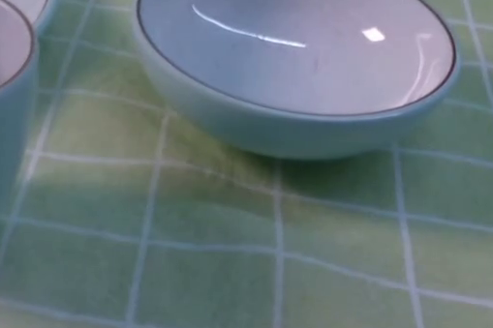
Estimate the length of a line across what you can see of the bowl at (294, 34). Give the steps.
Physical size ≈ 12.1 cm
Edge pixels: (133, 26), (454, 86)
Size in the image = √((454 − 133)² + (86 − 26)²) = 327 px
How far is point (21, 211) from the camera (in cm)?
31.3
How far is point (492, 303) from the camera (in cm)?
30.1
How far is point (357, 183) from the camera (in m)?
0.342
